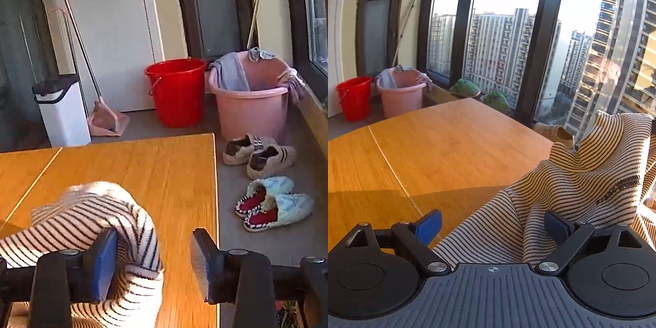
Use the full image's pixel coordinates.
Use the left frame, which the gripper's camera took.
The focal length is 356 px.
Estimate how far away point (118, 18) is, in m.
1.970
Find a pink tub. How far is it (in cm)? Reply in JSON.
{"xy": [251, 104], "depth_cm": 148.5}
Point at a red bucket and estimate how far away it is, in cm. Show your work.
Location: (176, 92)
Edge pixels: (150, 95), (205, 92)
Size in pixels = √((205 - 150)² + (95 - 92)²) = 55 px
Physical size ≈ 28.6 cm
Depth = focal length · physical size / size in pixels = 356 · 28.6 / 55 = 185.1 cm
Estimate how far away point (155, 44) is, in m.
2.018
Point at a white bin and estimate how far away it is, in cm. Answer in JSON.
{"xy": [61, 113], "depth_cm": 169.1}
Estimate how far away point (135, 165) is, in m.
0.513
